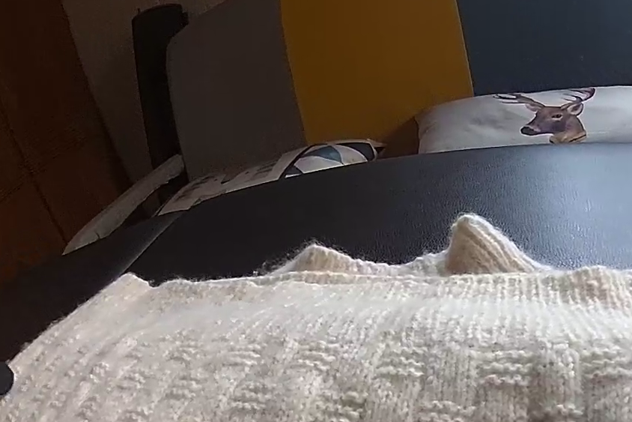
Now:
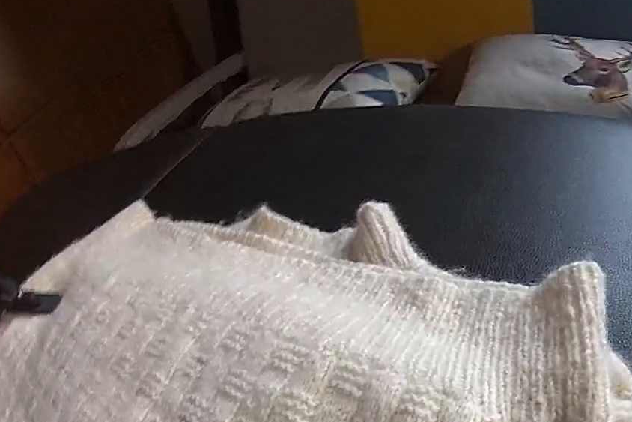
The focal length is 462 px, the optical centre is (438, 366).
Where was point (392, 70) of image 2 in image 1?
[342, 150]
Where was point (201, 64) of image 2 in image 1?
[134, 175]
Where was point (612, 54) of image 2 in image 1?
[561, 101]
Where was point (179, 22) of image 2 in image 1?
[110, 132]
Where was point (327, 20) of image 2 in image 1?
[267, 110]
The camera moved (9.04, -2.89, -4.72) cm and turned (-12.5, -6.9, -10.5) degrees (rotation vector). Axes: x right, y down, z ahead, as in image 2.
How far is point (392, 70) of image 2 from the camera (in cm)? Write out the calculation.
In image 1: (342, 150)
Lens distortion: too large to triangulate
Estimated depth ≈ 75.7 cm
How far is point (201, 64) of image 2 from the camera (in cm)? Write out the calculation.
In image 1: (134, 175)
Lens distortion: too large to triangulate
Estimated depth ≈ 122.9 cm
